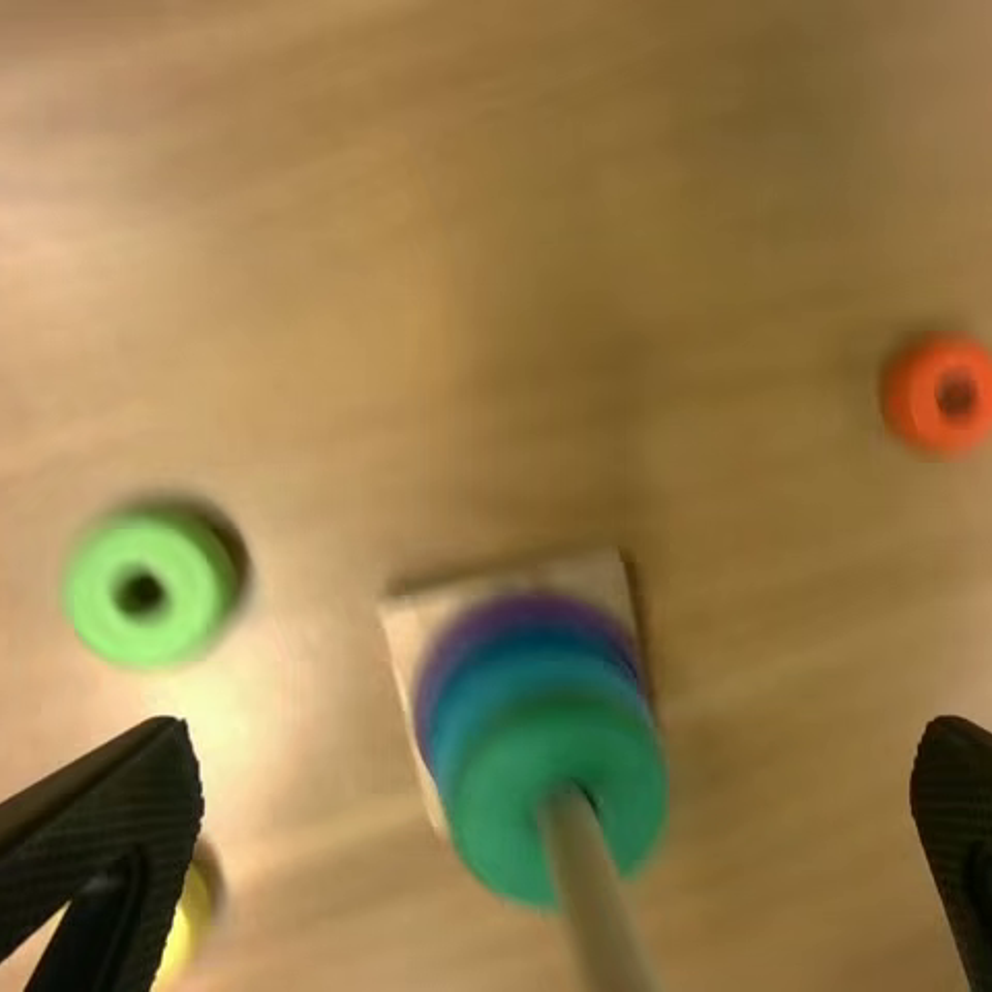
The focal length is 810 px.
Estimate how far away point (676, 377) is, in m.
0.29
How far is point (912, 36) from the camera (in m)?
0.29
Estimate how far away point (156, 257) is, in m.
0.26
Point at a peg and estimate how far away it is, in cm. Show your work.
Position in the image: (594, 897)
Edge pixels: (560, 908), (619, 888)
Span in pixels = sqrt((619 - 560)**2 + (908 - 888)**2) = 62 px
Actual span ~ 1.3 cm
Distance = focal length * actual span / span in pixels = 810 * 1.3 / 62 = 17.0 cm
